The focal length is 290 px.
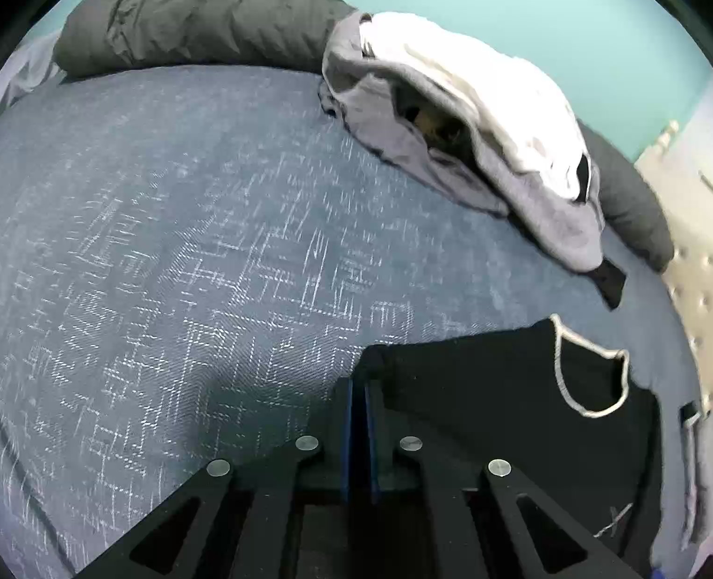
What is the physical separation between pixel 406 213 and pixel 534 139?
0.240 meters

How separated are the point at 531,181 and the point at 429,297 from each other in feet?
0.755

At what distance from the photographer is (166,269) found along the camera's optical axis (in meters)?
0.122

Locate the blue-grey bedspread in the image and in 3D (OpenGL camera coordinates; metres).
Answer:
(177,252), at (-0.093, 0.021, -0.129)

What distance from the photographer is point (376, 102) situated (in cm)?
26.9

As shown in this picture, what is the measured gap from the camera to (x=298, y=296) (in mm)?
140

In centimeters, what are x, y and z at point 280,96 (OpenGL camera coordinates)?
(-8.8, 22.7, -27.3)

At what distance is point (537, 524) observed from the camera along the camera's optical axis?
3.9 centimetres

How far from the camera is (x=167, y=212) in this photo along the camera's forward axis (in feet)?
0.459

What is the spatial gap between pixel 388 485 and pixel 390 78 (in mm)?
339

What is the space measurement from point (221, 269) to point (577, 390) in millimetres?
265

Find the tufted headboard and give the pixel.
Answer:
(701,290)

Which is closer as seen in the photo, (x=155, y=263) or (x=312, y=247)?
(x=155, y=263)

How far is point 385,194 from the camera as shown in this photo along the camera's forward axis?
0.216 meters

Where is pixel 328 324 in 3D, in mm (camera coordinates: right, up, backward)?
(-13, -17, -137)

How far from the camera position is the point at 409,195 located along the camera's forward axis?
230 mm

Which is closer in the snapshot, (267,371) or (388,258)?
(267,371)

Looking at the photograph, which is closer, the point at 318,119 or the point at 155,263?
the point at 155,263

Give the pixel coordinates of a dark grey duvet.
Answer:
(205, 33)

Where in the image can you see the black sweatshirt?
(495, 388)

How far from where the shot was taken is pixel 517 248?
26.5 centimetres
